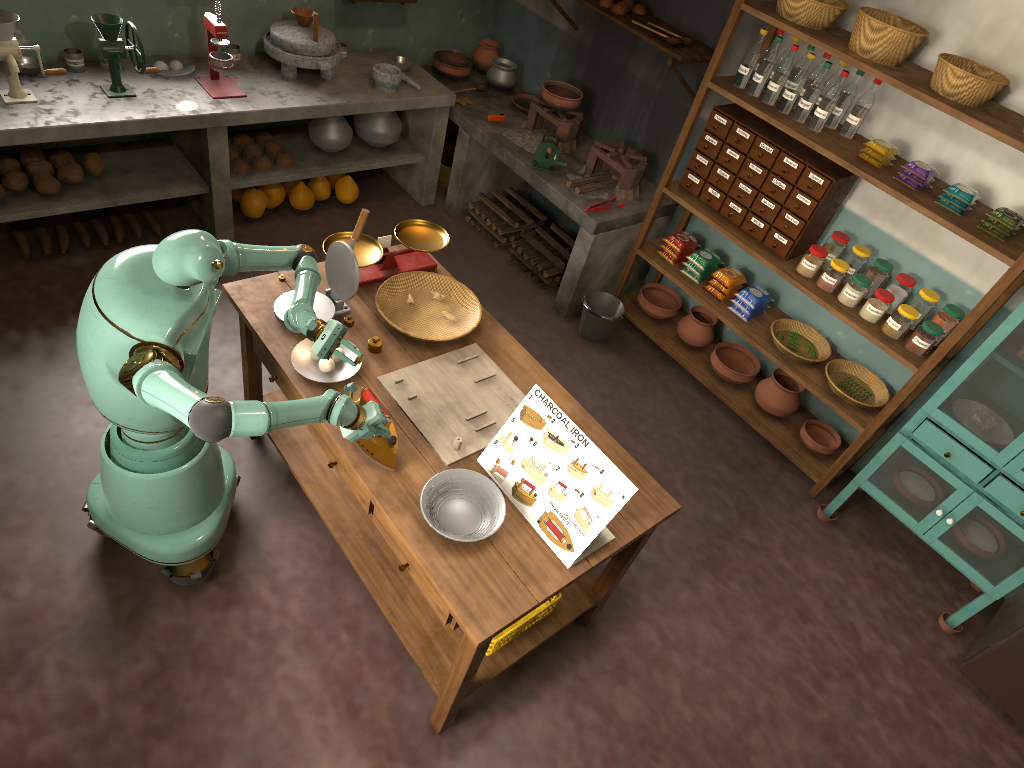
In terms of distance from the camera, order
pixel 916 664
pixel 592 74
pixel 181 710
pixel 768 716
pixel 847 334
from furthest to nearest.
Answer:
pixel 592 74
pixel 847 334
pixel 916 664
pixel 768 716
pixel 181 710

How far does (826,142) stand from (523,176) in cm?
157.9

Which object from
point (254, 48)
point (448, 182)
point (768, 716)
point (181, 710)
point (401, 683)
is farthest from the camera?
point (448, 182)

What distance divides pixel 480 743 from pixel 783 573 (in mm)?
1557

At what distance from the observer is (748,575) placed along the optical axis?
2.92 metres

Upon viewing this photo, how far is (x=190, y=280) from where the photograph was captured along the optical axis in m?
1.60

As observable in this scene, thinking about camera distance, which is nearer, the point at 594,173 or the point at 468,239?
the point at 594,173

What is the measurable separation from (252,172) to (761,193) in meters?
2.64

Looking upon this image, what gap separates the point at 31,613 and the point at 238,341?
1426mm

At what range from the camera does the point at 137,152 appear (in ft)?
11.57

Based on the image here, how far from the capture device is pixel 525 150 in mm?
3864

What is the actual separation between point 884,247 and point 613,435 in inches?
59.87

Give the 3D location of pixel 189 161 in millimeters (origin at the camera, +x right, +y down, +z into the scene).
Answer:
(-1717, -1185, 3567)

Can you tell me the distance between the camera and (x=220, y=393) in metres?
2.96

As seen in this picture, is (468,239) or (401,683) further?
(468,239)

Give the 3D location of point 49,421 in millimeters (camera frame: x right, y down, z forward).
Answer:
(-1837, 149, 2661)

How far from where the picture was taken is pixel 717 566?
2.91m

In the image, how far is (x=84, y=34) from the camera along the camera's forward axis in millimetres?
3151

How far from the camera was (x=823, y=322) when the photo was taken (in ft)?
11.23

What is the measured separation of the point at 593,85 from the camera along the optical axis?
4.07 metres

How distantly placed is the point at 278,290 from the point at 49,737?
4.923ft

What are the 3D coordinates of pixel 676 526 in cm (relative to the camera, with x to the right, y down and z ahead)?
(74.1, 64.2, 301.7)

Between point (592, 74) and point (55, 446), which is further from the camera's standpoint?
point (592, 74)
